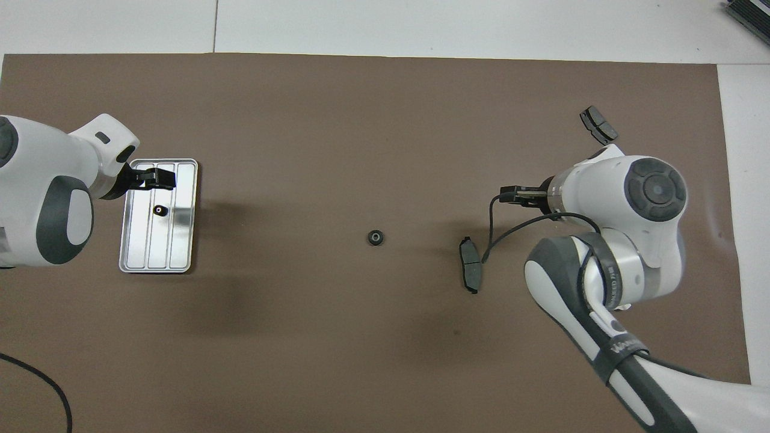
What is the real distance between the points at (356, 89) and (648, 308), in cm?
77.8
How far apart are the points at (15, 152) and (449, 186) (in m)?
0.698
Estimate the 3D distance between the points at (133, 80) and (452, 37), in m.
0.725
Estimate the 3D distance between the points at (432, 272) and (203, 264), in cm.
47.6
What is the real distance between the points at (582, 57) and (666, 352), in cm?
66.1
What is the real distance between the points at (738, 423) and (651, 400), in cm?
6.2
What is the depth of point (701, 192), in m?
0.890
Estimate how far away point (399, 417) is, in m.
0.824
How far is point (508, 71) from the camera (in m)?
0.928
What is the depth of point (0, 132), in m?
0.447
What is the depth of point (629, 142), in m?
0.902
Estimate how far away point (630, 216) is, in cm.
46.0
